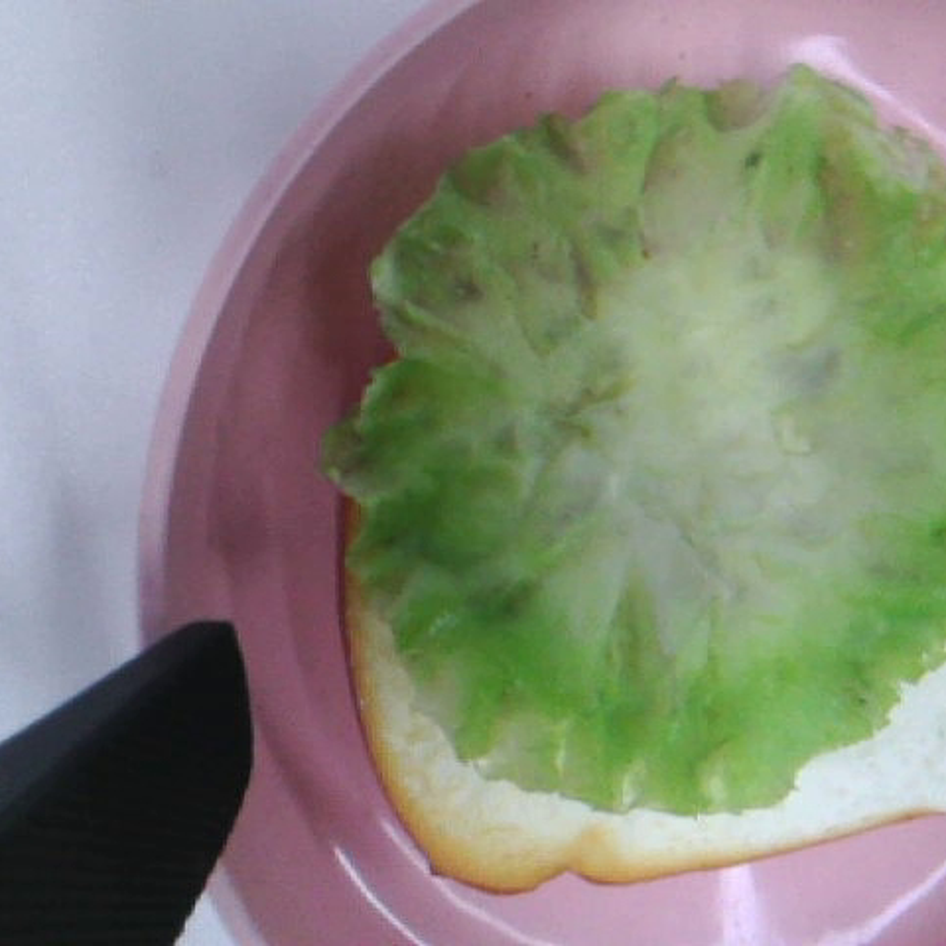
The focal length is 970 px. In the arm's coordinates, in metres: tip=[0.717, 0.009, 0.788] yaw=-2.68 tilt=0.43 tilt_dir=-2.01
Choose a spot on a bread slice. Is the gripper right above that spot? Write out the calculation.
Bread slice: pixel (497, 836)
Where the gripper would land: (542, 620)
Offset right in the picture: about -0.006 m
Offset up in the picture: about -0.034 m
Picture right, in the arm's axes = (cos(yaw), sin(yaw)) = (cos(-2.68), sin(-2.68)) = (-0.895, -0.445)
Picture up, in the arm's axes = (-sin(yaw), cos(yaw)) = (0.445, -0.895)
Move = offset right * picture right + offset up * picture up = -0.006 * (-0.895, -0.445) + (-0.034) * (0.445, -0.895) = (-0.010, 0.033) m
Goal = tip + move = (0.717, 0.009) + (-0.010, 0.033) = (0.707, 0.042) m
Length of the move = sqrt((-0.010)^2 + 0.033^2) = 0.034 m
Lined up (within 0.02 m)? 0.034 >= 0.02, so no
